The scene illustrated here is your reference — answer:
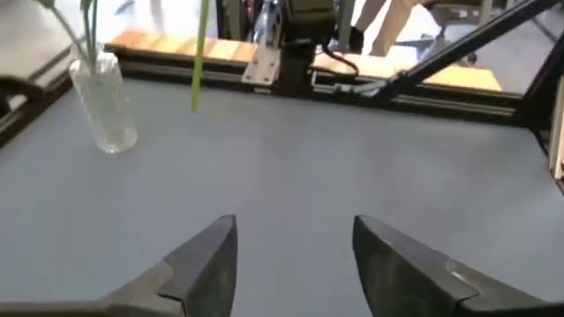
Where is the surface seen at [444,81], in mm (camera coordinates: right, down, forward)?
(284, -135, 631)

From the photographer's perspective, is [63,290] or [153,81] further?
[153,81]

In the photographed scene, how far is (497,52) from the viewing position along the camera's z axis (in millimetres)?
2781

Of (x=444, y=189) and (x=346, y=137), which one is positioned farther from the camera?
(x=346, y=137)

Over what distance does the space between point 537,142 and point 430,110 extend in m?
0.155

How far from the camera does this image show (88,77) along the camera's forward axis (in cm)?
38.5

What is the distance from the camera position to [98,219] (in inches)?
14.47

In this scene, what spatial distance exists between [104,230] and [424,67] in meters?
0.480

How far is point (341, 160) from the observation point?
469mm

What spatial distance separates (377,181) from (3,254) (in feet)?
1.378

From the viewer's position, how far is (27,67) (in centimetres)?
224.1

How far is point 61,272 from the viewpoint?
318mm

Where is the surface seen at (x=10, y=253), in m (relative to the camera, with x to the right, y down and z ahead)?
(-0.273, 0.095, 0.329)

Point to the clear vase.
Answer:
(109, 103)

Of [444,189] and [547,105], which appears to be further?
[547,105]

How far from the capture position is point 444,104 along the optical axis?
0.562 m

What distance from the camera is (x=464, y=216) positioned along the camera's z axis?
16.10 inches

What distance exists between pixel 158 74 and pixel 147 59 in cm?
6.2
